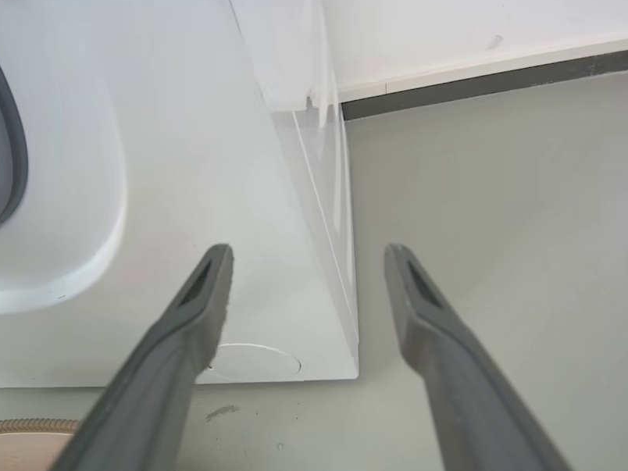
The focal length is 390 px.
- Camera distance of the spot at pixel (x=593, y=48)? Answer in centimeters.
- 70.5 cm
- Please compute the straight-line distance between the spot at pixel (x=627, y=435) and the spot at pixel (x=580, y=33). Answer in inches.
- 26.3 in
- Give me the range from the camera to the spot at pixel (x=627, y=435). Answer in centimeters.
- 38.1 cm
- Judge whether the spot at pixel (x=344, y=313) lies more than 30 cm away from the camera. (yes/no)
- Yes
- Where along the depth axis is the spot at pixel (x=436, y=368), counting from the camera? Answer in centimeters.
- 7.9 cm
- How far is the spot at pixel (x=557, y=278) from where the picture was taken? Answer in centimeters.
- 50.8 cm
